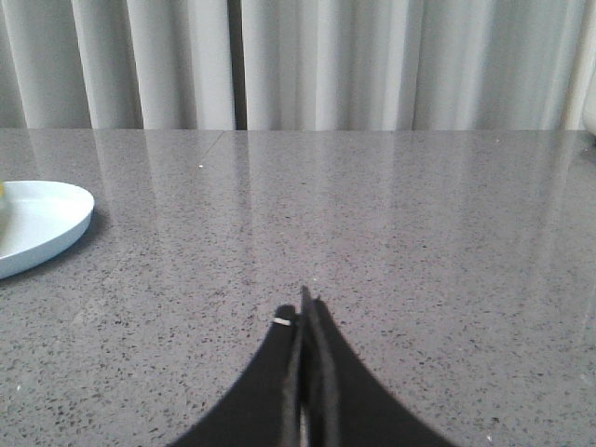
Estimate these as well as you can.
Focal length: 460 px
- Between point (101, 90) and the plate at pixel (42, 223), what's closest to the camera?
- The plate at pixel (42, 223).
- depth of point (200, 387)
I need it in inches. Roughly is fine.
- Around 9 in.
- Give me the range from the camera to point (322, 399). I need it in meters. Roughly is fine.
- Around 0.07 m.
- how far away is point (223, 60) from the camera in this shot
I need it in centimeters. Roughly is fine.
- Around 73 cm.
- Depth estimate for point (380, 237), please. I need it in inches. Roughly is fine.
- Around 15 in.
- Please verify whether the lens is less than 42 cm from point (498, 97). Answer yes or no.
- No.
